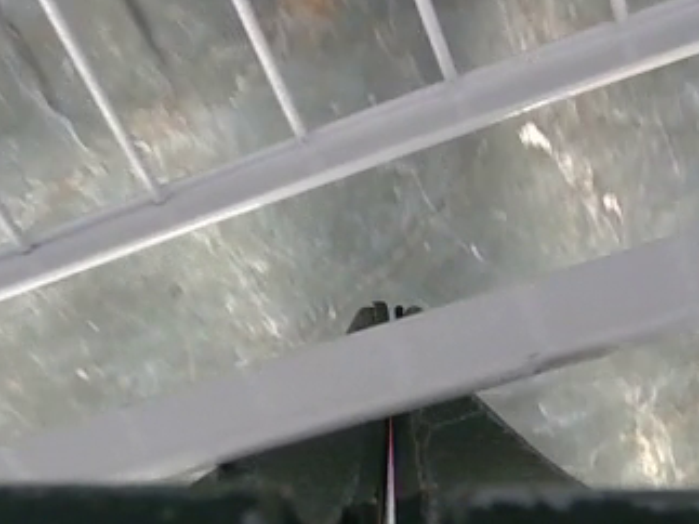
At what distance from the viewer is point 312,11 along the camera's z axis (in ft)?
0.558

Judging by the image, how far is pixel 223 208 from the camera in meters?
0.174

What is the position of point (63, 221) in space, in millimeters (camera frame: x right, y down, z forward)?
(-65, -9, 198)

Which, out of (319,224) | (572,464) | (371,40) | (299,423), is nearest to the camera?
(299,423)

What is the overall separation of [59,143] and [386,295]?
81 millimetres

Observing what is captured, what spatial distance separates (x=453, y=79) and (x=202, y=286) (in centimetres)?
7.9

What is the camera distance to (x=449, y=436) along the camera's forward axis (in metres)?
0.091

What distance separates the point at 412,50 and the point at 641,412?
112 millimetres

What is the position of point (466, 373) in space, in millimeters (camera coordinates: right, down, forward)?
(14, 13, 98)

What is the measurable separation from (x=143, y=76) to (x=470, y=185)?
0.242 feet

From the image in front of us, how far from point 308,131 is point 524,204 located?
0.051 metres

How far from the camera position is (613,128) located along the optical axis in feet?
0.583

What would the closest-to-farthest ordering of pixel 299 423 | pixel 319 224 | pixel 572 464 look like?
pixel 299 423 < pixel 319 224 < pixel 572 464

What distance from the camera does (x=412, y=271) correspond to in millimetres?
199

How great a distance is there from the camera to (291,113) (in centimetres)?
17.9

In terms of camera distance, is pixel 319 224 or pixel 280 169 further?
pixel 319 224

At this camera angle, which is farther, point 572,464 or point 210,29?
point 572,464

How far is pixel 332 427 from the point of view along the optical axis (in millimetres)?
95

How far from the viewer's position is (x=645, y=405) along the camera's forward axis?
21.4cm

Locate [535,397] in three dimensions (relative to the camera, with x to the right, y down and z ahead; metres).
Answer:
(0.048, 0.035, 0.215)

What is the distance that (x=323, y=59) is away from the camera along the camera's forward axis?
17.5 cm

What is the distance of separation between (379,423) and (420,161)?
0.098 meters

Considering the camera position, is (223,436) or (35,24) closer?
(223,436)
